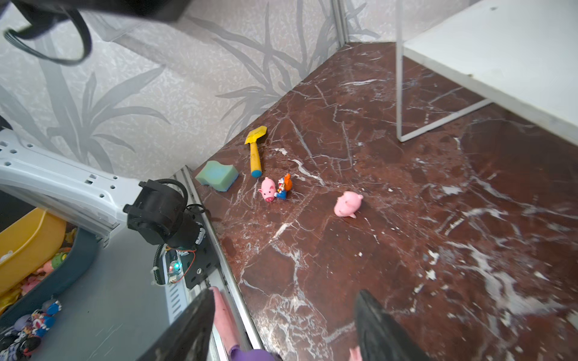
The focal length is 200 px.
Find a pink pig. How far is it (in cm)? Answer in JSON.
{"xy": [348, 205], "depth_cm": 31.5}
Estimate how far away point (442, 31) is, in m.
0.252
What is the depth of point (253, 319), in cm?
30.4
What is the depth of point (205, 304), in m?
0.083
